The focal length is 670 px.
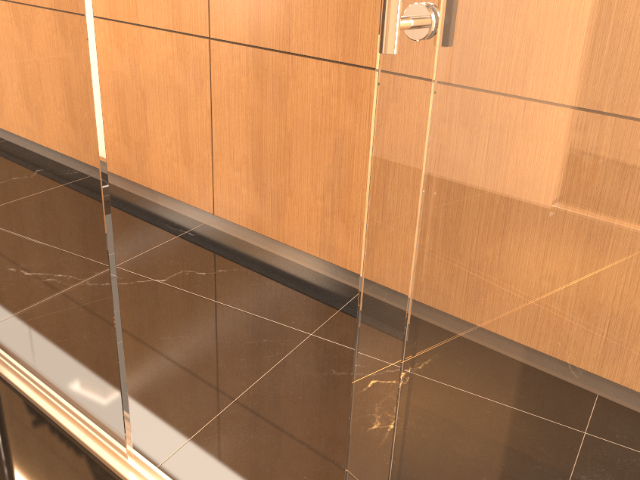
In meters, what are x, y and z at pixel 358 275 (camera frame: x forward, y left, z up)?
(2.83, -0.16, -0.15)

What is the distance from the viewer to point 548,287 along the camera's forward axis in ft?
2.73

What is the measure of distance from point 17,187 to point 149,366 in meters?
0.77

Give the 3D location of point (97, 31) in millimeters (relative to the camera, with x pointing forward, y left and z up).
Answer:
(3482, 1141, 1073)

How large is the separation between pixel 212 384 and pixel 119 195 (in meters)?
1.87

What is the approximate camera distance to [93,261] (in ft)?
5.43

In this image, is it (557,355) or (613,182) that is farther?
(557,355)

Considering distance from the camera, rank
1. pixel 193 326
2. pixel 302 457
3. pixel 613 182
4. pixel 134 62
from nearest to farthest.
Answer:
pixel 613 182
pixel 302 457
pixel 193 326
pixel 134 62

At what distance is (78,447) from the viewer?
1.91 m

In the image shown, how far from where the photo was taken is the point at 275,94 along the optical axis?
2.78m

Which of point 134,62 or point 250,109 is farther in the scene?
point 134,62

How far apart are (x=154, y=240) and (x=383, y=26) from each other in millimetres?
2558

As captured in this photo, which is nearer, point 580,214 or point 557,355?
point 580,214

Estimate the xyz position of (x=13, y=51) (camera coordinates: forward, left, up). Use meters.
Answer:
(1.62, 0.73, 0.45)

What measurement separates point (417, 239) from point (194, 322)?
1.75m

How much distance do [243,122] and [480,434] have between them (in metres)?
2.21

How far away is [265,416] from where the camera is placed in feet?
6.77

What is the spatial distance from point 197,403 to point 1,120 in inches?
39.3

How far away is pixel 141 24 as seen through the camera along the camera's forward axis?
3232 millimetres

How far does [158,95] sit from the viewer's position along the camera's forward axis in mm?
3300

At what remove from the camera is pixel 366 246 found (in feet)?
3.46

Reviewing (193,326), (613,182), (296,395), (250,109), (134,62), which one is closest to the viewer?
(613,182)

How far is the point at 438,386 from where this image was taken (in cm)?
100
